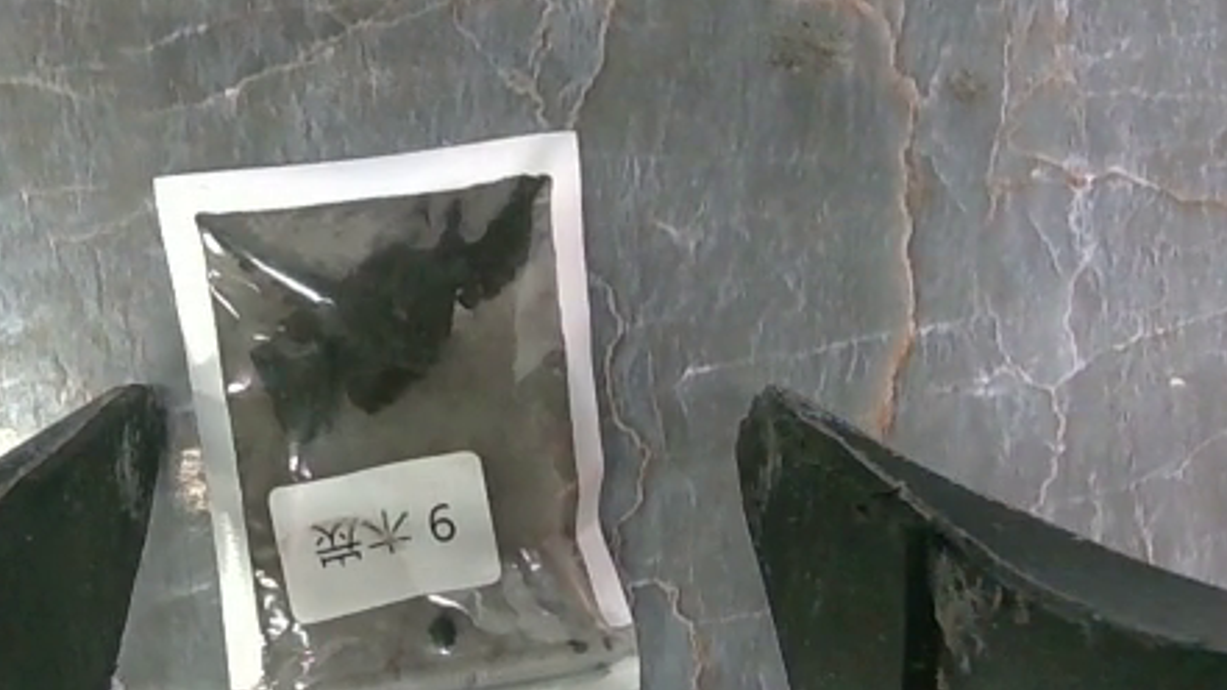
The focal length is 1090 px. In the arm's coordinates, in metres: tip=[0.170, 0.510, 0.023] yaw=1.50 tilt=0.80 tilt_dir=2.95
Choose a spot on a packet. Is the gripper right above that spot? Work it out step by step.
Packet: pixel (429, 638)
Where the gripper would land: (438, 400)
Offset right in the picture: about -0.001 m
Offset up in the picture: about -0.036 m
Picture right, in the arm's axes = (cos(yaw), sin(yaw)) = (cos(1.50), sin(1.50)) = (0.071, 0.997)
Picture up, in the arm's axes = (-sin(yaw), cos(yaw)) = (-0.997, 0.071)
Move = offset right * picture right + offset up * picture up = -0.001 * (0.071, 0.997) + (-0.036) * (-0.997, 0.071) = (0.036, -0.004) m
New position = tip + move = (0.170, 0.510) + (0.036, -0.004) = (0.206, 0.506) m
Length of the move = sqrt(0.036^2 + (-0.004)^2) = 0.036 m
Lined up (within 0.02 m)? 0.036 >= 0.02, so no
